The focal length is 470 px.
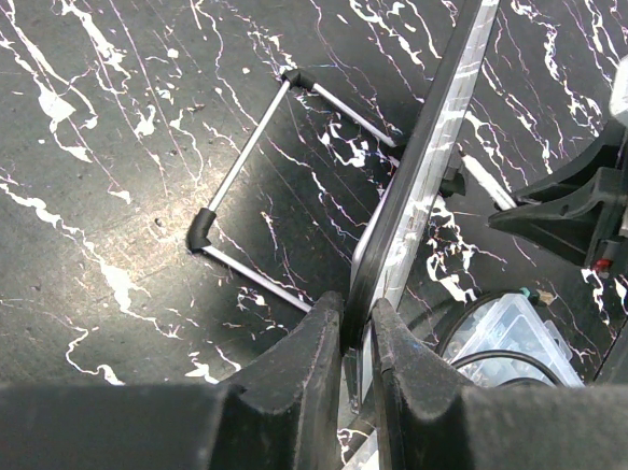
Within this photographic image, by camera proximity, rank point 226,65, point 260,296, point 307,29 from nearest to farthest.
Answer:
point 260,296
point 226,65
point 307,29

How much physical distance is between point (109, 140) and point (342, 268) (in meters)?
0.171

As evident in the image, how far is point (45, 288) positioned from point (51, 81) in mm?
121

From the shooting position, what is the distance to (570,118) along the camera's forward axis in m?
0.485

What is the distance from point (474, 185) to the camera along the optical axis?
1.340 ft

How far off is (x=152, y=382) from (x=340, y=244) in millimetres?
153

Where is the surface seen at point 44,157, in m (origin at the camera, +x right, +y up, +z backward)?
(-0.151, 0.043, -0.278)

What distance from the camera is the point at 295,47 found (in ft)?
1.176

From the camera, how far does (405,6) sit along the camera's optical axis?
16.21 inches

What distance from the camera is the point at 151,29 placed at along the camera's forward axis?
31.7cm

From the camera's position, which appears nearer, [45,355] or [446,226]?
[45,355]

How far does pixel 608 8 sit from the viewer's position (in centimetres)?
55.7

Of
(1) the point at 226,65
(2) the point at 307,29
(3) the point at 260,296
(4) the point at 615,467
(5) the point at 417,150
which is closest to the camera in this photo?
(4) the point at 615,467

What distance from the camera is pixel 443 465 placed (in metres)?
0.042

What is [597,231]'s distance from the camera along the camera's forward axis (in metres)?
0.277

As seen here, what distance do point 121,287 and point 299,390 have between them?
0.236 meters

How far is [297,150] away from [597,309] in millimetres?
351

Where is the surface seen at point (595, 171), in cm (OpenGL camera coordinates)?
(18.1, 4.1, -28.2)

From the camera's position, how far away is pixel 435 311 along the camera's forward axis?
1.205 ft

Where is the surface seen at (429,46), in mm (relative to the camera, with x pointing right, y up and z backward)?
(105, 171, -416)

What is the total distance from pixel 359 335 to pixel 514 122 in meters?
0.390

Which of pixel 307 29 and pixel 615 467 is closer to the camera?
pixel 615 467
